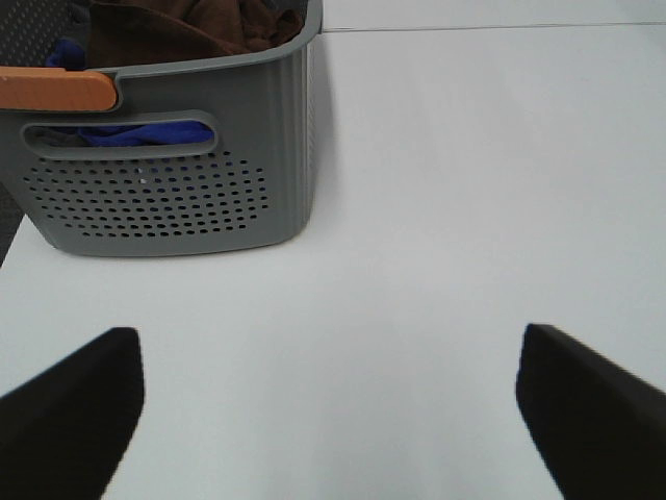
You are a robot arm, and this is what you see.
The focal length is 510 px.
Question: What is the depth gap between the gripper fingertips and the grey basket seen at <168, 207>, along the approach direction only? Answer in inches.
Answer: Close to 10.5 in.

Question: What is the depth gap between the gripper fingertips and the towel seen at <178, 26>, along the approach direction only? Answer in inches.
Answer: Close to 14.9 in.

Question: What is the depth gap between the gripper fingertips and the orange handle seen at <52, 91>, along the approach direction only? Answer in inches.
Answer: Close to 7.8 in.

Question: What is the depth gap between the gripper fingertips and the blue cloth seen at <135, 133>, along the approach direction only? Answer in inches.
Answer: Close to 9.1 in.

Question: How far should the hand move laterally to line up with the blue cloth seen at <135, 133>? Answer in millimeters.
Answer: Looks like 121 mm left.

